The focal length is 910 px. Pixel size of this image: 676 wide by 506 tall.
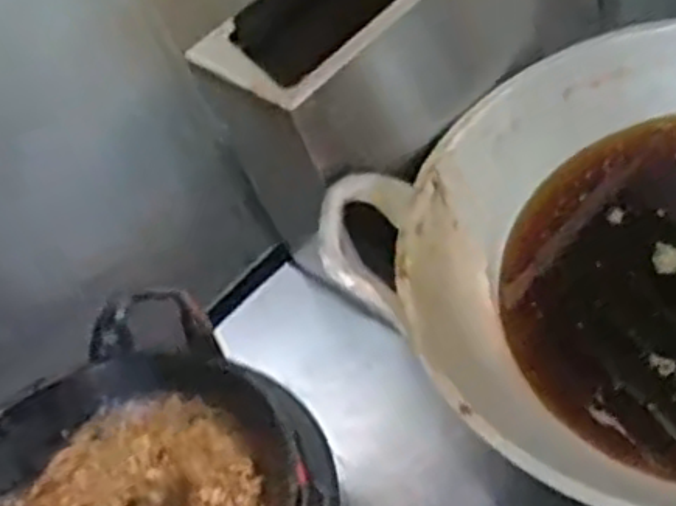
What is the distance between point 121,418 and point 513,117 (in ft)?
1.475

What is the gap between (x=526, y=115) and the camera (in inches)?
36.00

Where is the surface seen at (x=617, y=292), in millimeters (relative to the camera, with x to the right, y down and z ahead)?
(258, 34, 814)

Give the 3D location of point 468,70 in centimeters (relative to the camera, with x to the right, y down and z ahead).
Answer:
(16.2, -21.7, 111.6)

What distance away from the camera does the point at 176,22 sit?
3.324 feet

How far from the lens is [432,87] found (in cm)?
115.3

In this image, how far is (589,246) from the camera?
0.857 metres

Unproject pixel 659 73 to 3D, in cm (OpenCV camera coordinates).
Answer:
(33.8, -19.2, 93.7)

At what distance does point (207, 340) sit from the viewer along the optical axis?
770 mm

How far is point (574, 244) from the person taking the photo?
0.860m

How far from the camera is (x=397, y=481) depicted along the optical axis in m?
0.849

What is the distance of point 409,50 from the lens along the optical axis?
3.738 ft

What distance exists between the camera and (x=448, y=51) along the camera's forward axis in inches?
44.11
